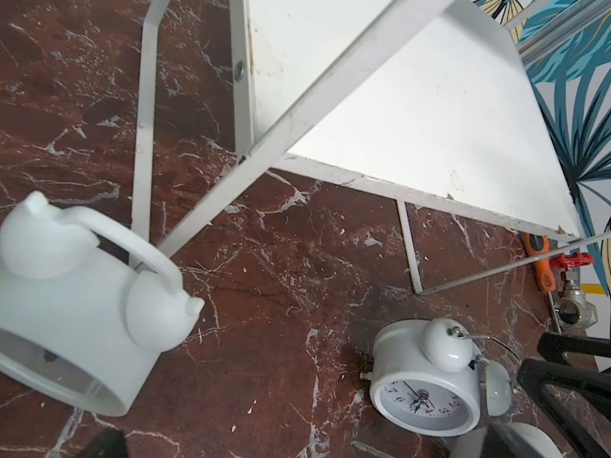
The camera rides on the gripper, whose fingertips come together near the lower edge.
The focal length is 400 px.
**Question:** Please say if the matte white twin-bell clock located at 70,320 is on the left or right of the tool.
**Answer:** left

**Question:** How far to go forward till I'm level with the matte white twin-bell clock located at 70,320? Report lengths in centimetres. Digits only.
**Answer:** 6.0

